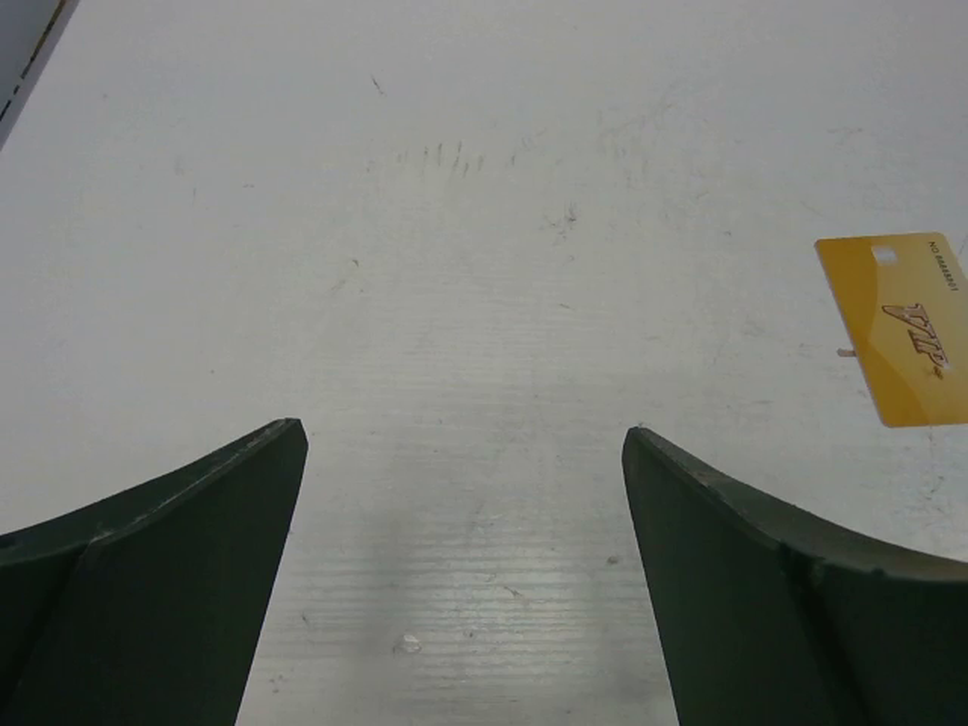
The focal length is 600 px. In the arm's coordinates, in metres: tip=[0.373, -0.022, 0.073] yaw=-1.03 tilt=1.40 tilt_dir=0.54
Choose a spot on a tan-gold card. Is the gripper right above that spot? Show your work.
Tan-gold card: at (899, 286)
Going straight down, the gripper lands at: (475, 510)
Gap right in the image ≈ 0.169 m
Gap up in the image ≈ 0.089 m
Image right, in the arm's axes = (cos(yaw), sin(yaw)) = (cos(-1.03), sin(-1.03)) = (0.515, -0.857)
Image up, in the arm's axes = (-sin(yaw), cos(yaw)) = (0.857, 0.515)
Move = gap right × image right + gap up × image up = 0.169 × (0.515, -0.857) + 0.089 × (0.857, 0.515) = (0.163, -0.099) m
New position = tip + move = (0.373, -0.022) + (0.163, -0.099) = (0.536, -0.121) m
Length of the move = √(0.163² + (-0.099)²) = 0.191 m
Lined up (within 0.02 m)? 0.191 ≥ 0.02, so no
